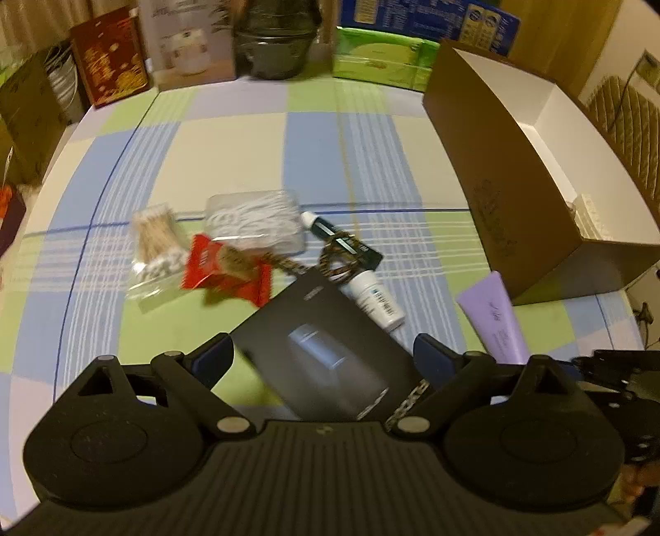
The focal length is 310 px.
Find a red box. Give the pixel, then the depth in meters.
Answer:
(109,56), 0.300 meters

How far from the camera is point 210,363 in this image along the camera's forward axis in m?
0.11

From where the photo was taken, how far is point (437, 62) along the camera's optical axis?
1.120 ft

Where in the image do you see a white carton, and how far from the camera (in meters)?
(188, 43), 0.334 meters

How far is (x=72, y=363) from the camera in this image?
0.631 ft

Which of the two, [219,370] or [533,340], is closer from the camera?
[219,370]

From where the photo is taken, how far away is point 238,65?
0.42 metres

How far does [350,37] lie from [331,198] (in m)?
0.28

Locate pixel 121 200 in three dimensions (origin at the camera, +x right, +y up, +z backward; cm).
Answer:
(-22.5, 6.9, -28.4)

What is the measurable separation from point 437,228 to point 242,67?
1.351ft

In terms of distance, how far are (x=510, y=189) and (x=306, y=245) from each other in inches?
7.71

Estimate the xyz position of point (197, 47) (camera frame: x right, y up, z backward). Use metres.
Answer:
(-0.188, 0.319, -0.344)

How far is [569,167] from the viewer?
363 mm

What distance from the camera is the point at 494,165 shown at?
259mm

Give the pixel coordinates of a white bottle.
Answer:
[378,301]

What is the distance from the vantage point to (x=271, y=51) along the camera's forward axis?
1.175 feet

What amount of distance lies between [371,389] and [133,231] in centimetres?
25.5

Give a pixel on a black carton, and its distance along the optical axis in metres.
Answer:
(326, 351), 0.182 metres

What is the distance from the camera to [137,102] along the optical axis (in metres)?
0.38

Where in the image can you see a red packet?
[225,270]

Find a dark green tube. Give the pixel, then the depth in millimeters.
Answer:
(342,241), 265 millimeters

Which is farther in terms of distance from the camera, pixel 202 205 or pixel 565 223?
pixel 202 205

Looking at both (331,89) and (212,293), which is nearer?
(212,293)
